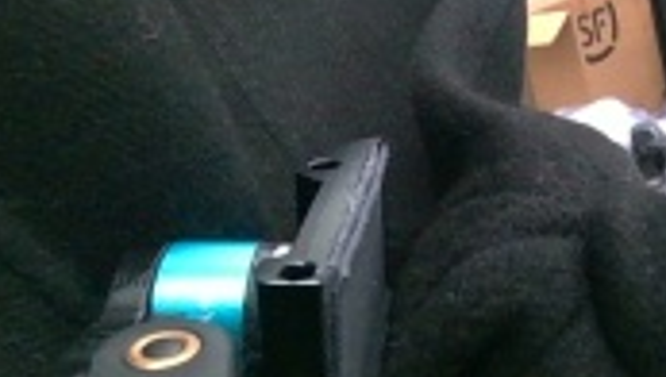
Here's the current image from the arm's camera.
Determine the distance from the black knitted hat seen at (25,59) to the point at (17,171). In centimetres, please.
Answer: 1.8 cm.
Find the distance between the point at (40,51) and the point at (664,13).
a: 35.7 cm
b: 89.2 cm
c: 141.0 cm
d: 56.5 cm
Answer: c: 141.0 cm
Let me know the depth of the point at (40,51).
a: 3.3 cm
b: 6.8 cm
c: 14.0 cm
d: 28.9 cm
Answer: c: 14.0 cm
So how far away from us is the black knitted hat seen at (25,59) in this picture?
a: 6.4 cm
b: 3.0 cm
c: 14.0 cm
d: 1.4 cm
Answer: c: 14.0 cm
